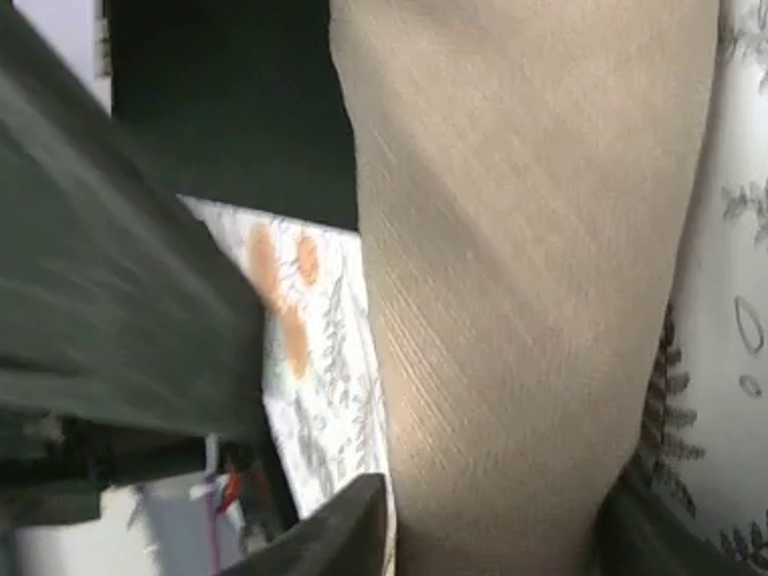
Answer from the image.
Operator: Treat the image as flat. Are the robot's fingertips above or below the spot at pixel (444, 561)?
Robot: above
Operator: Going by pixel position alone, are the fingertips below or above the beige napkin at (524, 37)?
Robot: below
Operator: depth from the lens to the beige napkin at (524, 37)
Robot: ~11 centimeters
